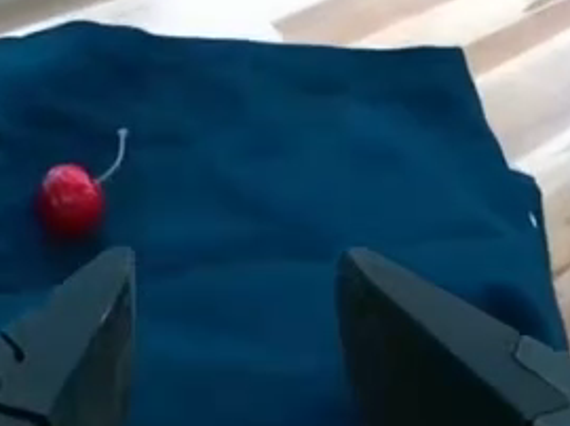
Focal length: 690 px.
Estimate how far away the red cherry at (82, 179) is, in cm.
23.0
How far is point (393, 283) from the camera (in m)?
0.091
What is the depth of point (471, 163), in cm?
28.2
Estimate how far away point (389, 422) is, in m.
0.086
